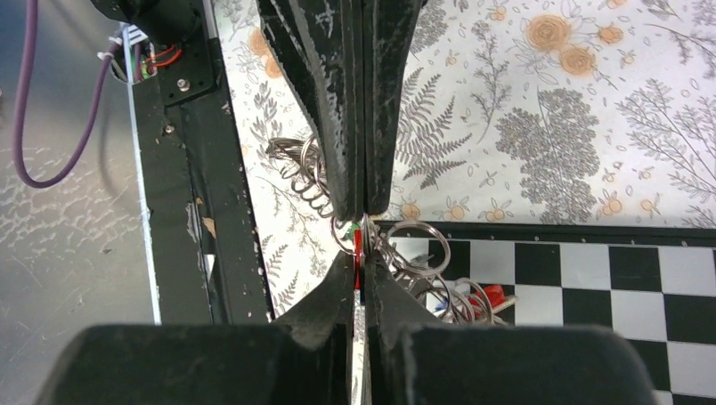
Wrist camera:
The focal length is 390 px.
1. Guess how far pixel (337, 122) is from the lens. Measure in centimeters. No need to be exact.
10 centimeters
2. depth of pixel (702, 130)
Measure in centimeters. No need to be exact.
32 centimeters
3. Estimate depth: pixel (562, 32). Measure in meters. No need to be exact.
0.37 meters
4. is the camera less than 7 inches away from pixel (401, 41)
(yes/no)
yes
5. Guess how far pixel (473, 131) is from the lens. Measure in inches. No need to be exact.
15 inches
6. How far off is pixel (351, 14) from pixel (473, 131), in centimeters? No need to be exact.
30 centimeters
